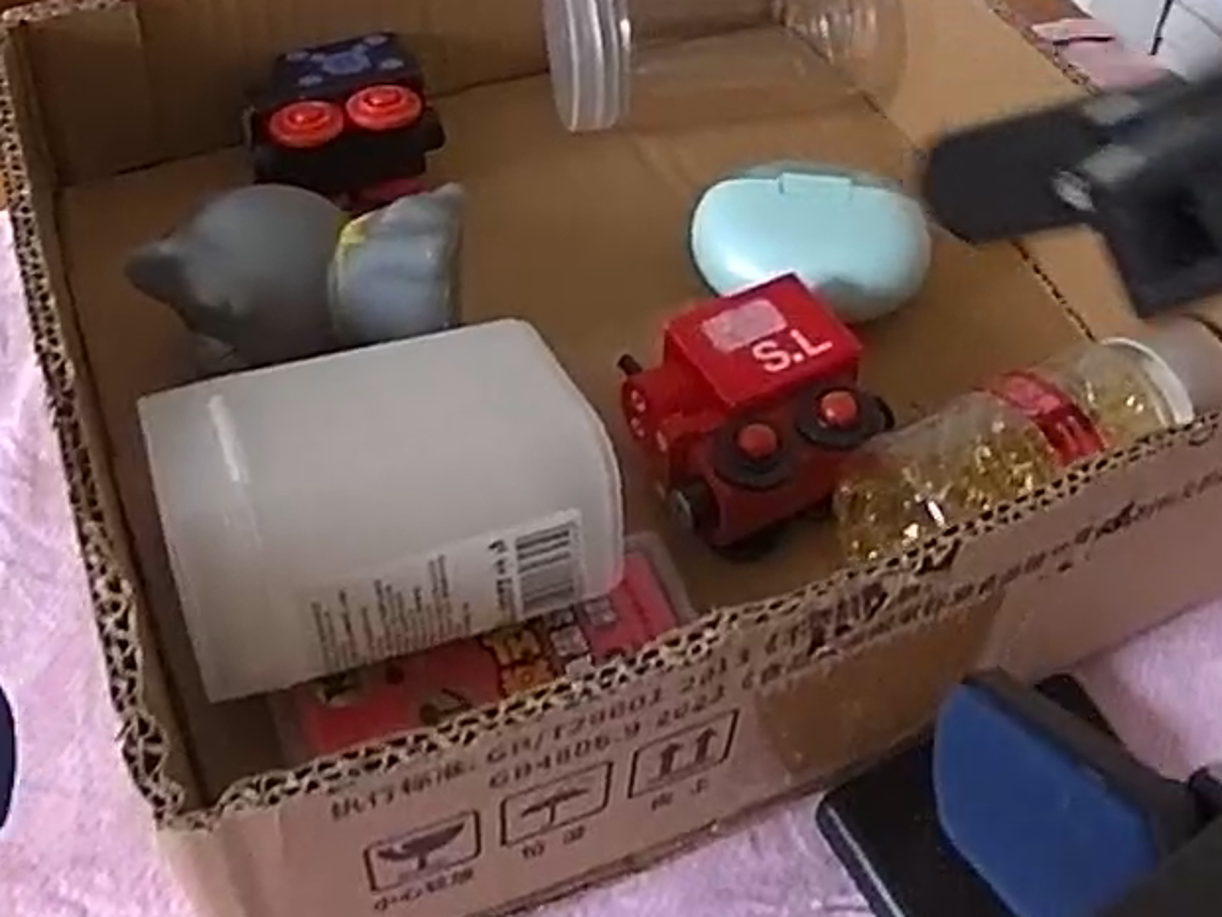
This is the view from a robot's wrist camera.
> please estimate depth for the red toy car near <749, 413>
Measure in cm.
About 30.2 cm
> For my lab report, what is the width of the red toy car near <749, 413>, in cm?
About 5.4 cm
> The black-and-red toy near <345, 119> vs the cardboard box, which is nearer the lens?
The cardboard box
